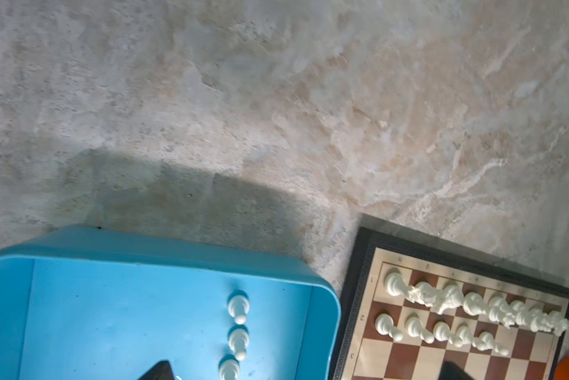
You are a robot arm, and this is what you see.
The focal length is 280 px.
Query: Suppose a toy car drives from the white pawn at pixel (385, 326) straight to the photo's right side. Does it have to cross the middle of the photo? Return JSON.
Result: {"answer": "no"}
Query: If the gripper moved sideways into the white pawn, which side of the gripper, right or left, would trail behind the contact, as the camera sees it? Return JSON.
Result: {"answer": "left"}
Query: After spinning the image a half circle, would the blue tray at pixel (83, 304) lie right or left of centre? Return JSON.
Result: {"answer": "right"}
